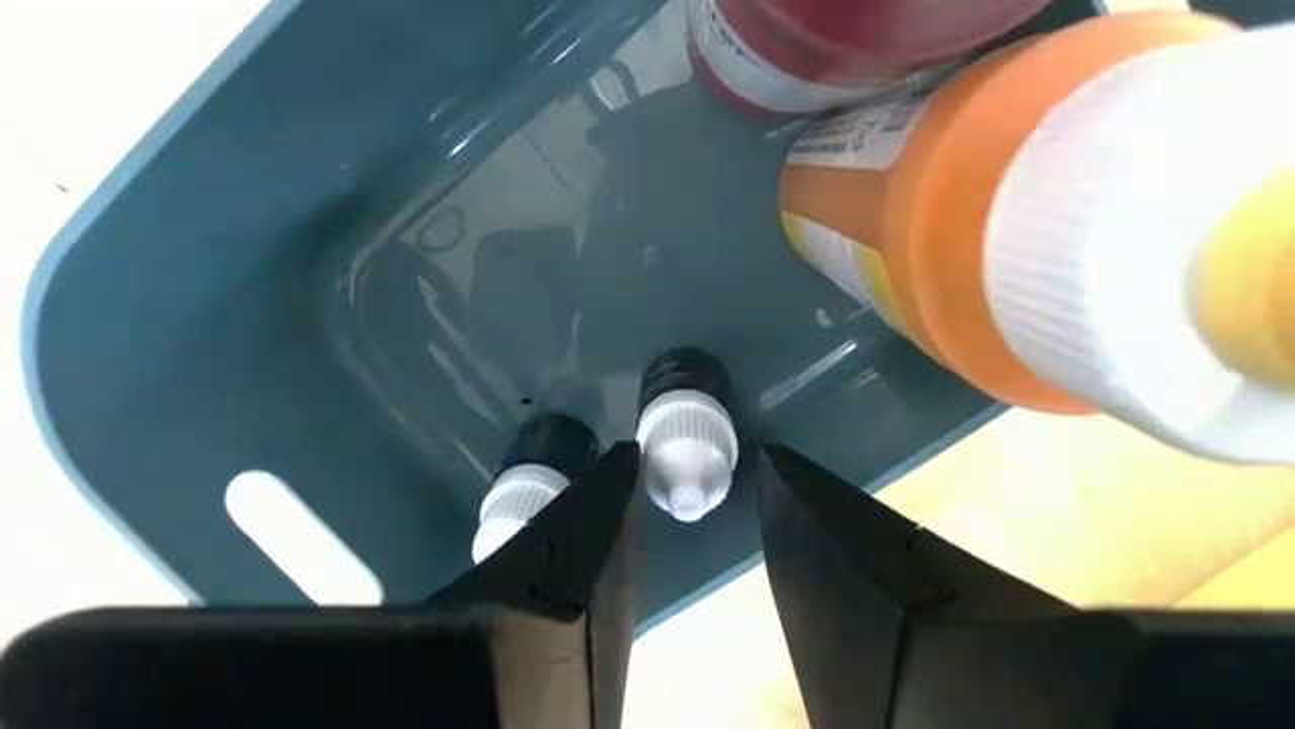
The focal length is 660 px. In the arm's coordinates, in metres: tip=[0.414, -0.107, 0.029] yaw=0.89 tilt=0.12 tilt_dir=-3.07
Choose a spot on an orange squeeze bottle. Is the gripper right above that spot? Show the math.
Orange squeeze bottle: pixel (1012, 225)
Where the gripper would land: (709, 472)
Gap right in the picture ≈ 0.020 m
Gap up in the picture ≈ 0.044 m
Picture right, in the arm's axes = (cos(yaw), sin(yaw)) = (cos(0.89), sin(0.89)) = (0.629, 0.777)
Picture up, in the arm's axes = (-sin(yaw), cos(yaw)) = (-0.777, 0.629)
Move = gap right × picture right + gap up × picture up = 0.020 × (0.629, 0.777) + 0.044 × (-0.777, 0.629) = (-0.022, 0.043) m
New position = tip + move = (0.414, -0.107) + (-0.022, 0.043) = (0.392, -0.064) m
Length of the move = √((-0.022)² + 0.043²) = 0.048 m
Lined up (within 0.02 m)? 0.048 ≥ 0.02, so no
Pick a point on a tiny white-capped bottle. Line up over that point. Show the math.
Tiny white-capped bottle: pixel (686, 434)
Where the gripper would land: (709, 472)
Gap right in the picture ≈ -0.004 m
Gap up in the picture ≈ 0.007 m
Picture right, in the arm's axes = (cos(yaw), sin(yaw)) = (cos(0.89), sin(0.89)) = (0.629, 0.777)
Picture up, in the arm's axes = (-sin(yaw), cos(yaw)) = (-0.777, 0.629)
Move = gap right × picture right + gap up × picture up = -0.004 × (0.629, 0.777) + 0.007 × (-0.777, 0.629) = (-0.008, 0.001) m
New position = tip + move = (0.414, -0.107) + (-0.008, 0.001) = (0.406, -0.106) m
Length of the move = √((-0.008)² + 0.001²) = 0.008 m
Already lined up (within 0.02 m)? 0.008 < 0.02, so yes
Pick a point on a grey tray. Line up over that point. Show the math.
Grey tray: pixel (306, 266)
Where the gripper would land: (709, 472)
Gap right in the picture ≈ -0.082 m
Gap up in the picture ≈ 0.030 m
Picture right, in the arm's axes = (cos(yaw), sin(yaw)) = (cos(0.89), sin(0.89)) = (0.629, 0.777)
Picture up, in the arm's axes = (-sin(yaw), cos(yaw)) = (-0.777, 0.629)
Move = gap right × picture right + gap up × picture up = -0.082 × (0.629, 0.777) + 0.030 × (-0.777, 0.629) = (-0.075, -0.045) m
New position = tip + move = (0.414, -0.107) + (-0.075, -0.045) = (0.339, -0.152) m
Length of the move = √((-0.075)² + (-0.045)²) = 0.087 m
Already lined up (within 0.02 m)? 0.087 ≥ 0.02, so no
